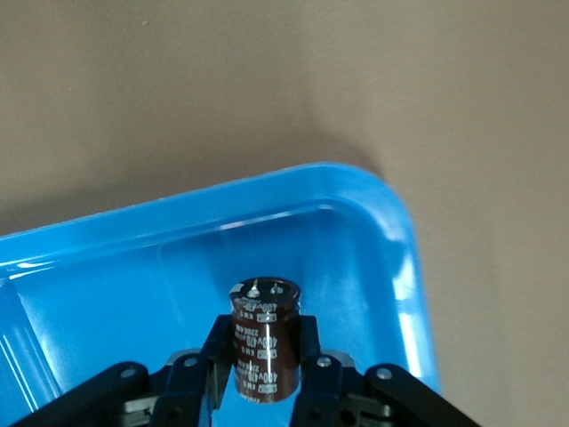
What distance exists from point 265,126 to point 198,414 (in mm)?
123

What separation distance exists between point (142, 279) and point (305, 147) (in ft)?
0.366

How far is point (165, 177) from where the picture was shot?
0.574ft

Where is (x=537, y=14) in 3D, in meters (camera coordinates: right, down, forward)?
(0.105, -0.085, 0.144)

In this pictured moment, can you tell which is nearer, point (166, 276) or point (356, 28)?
point (356, 28)

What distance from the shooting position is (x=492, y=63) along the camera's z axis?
150mm

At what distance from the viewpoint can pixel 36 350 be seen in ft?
0.665

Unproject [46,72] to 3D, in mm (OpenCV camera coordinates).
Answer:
(-118, -71, 168)

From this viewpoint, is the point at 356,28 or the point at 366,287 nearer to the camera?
the point at 356,28

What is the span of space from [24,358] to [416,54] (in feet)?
0.882

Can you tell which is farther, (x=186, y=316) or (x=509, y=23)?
(x=186, y=316)

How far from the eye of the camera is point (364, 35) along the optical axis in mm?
152

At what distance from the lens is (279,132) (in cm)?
16.5

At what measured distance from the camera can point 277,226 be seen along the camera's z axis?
0.171m

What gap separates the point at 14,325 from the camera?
19.9 centimetres

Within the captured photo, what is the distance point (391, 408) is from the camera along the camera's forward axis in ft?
0.326

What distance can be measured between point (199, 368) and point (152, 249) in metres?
0.086
